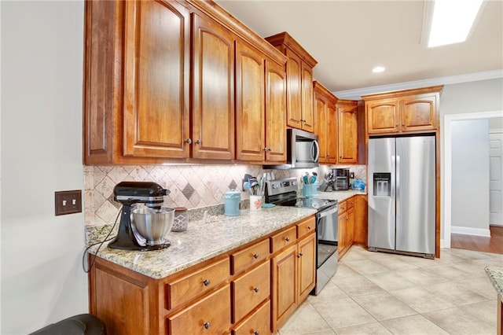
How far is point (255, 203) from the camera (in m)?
2.314
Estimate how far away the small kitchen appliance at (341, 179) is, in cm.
431.6
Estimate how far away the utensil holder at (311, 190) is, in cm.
347.7
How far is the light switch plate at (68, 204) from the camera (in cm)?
131.4
